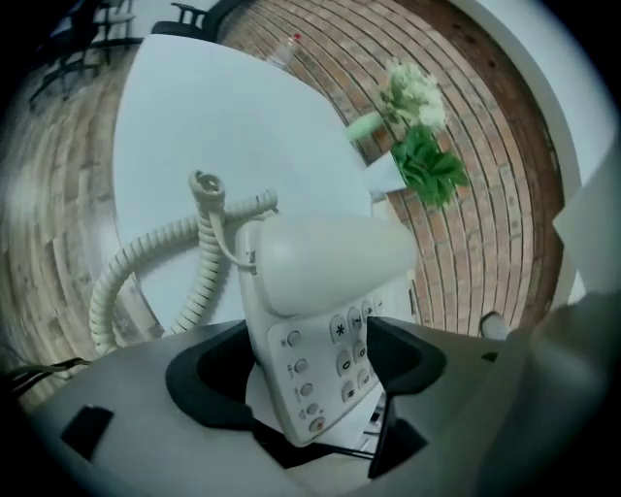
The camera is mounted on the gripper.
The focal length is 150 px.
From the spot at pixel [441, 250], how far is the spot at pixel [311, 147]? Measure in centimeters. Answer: 56.0 centimetres.
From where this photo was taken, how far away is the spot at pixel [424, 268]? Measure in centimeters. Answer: 49.8 centimetres.
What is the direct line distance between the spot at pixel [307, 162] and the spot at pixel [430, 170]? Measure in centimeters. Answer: 30.6 centimetres.
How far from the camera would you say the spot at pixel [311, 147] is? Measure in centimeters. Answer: 22.1 centimetres.
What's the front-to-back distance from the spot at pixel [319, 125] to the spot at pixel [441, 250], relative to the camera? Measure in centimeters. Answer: 16.5 centimetres.
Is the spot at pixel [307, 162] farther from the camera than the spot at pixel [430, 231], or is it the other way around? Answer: The spot at pixel [430, 231].
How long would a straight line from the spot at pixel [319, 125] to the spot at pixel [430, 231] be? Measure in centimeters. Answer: 49.4 centimetres.
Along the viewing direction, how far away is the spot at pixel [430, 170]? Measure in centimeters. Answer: 26.8 centimetres.
